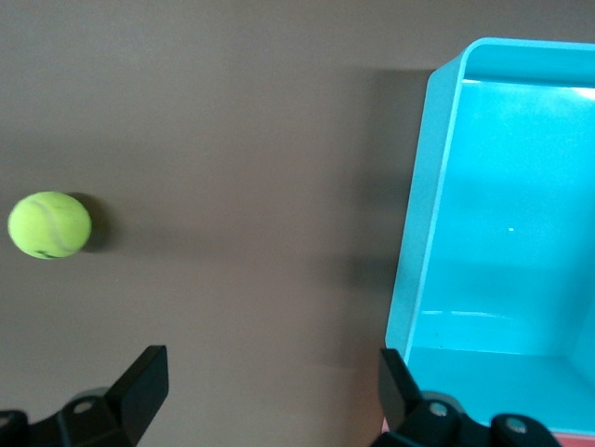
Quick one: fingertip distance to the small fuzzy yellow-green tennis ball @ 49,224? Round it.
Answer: about 0.28 meters
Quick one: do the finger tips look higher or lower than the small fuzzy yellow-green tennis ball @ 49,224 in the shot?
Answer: lower
